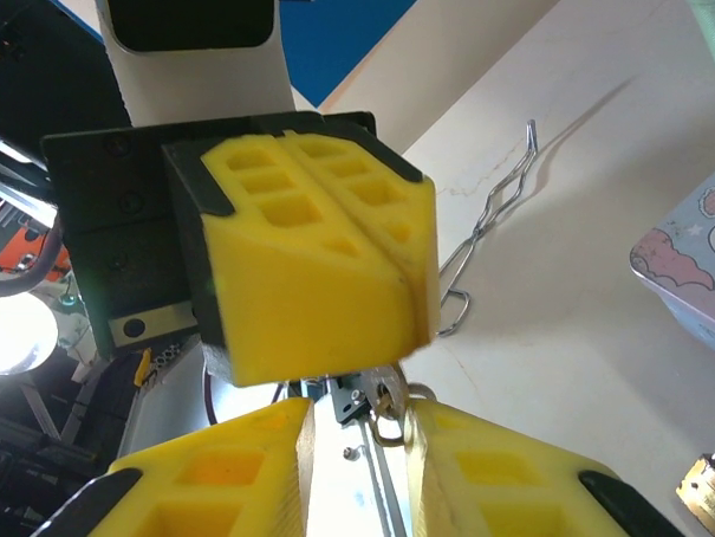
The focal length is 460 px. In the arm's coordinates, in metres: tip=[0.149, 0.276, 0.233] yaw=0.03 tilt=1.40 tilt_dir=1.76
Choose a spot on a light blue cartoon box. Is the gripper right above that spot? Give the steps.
Light blue cartoon box: pixel (687, 277)
Going straight down, the gripper lands at: (359, 419)
Error right in the image ≈ 0.071 m
Error up in the image ≈ 0.109 m
Image right, in the arm's axes = (cos(yaw), sin(yaw)) = (cos(0.03), sin(0.03)) = (1.000, 0.030)
Image up, in the arm's axes = (-sin(yaw), cos(yaw)) = (-0.030, 1.000)
Move = error right × image right + error up × image up = 0.071 × (1.000, 0.030) + 0.109 × (-0.030, 1.000) = (0.068, 0.111) m
New position = tip + move = (0.149, 0.276) + (0.068, 0.111) = (0.217, 0.387) m
Length of the move = √(0.068² + 0.111²) = 0.130 m
Lined up (within 0.02 m)? 0.130 ≥ 0.02, so no
